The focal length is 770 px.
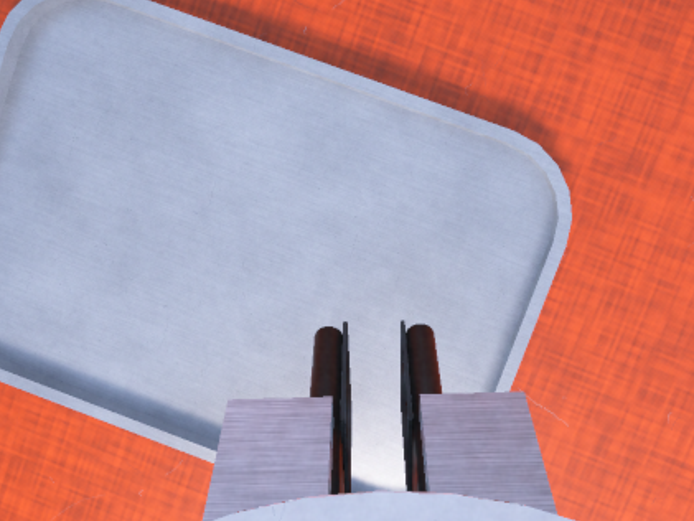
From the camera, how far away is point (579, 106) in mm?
363

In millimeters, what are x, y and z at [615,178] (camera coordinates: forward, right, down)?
(364, 128, -39)

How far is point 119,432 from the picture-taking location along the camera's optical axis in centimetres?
40.0

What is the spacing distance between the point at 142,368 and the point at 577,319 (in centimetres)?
21.8

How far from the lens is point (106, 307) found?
392mm

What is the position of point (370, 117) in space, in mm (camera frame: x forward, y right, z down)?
(371, 11, -69)

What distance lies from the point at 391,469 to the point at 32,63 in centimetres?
26.8

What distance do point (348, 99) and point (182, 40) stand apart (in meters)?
0.086

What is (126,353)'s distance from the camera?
15.47 inches

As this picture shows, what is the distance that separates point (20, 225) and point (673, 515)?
0.355 metres

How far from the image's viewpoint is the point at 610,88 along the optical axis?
1.184ft

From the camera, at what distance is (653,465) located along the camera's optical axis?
37.3cm

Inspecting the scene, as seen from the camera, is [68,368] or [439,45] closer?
[439,45]

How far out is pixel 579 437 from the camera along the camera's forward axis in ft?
1.232

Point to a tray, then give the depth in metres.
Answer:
[228,226], 0.382 metres

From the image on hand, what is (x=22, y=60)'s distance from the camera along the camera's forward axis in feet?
1.268
